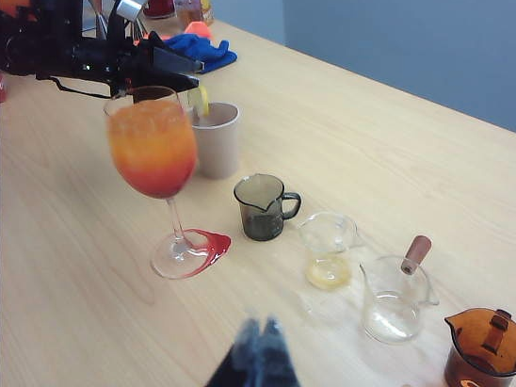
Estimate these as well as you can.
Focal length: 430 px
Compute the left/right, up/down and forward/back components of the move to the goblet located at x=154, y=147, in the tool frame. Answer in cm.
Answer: left: 12.8 cm, down: 10.8 cm, forward: 26.6 cm
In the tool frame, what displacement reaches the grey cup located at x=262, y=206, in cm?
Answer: left: 4.5 cm, down: 22.3 cm, forward: 32.9 cm
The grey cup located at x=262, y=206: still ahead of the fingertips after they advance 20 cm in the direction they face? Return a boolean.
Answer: true
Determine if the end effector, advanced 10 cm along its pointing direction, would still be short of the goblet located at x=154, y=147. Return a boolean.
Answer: true
